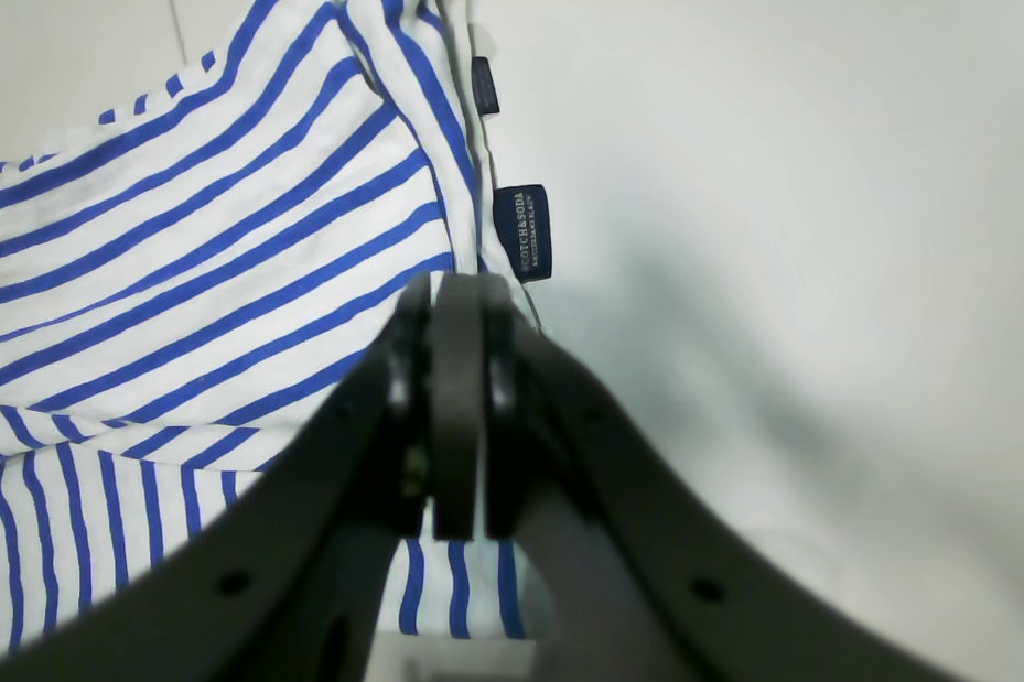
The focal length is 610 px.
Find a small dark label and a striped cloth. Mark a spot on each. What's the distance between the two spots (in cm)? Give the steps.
Small dark label: at (521, 202), depth: about 20.3 cm
Striped cloth: at (61, 356), depth: about 24.6 cm
Difference in the image plane: about 19.1 cm
Depth difference = 24.6 - 20.3 = 4.3 cm
Total distance = sqrt(difference in the image plane^2 + depth difference^2) = sqrt(19.1^2 + 4.3^2) = 19.6 cm
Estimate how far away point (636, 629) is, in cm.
6.1
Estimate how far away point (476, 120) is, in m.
0.205
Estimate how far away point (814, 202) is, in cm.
18.3
